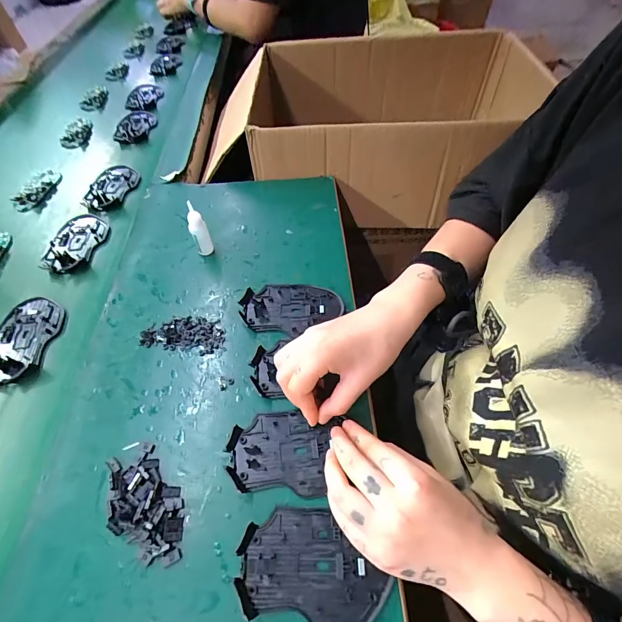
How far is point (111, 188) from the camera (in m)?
0.542
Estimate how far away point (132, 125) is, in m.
0.654
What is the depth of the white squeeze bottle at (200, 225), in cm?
42.7
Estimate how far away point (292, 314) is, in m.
0.393
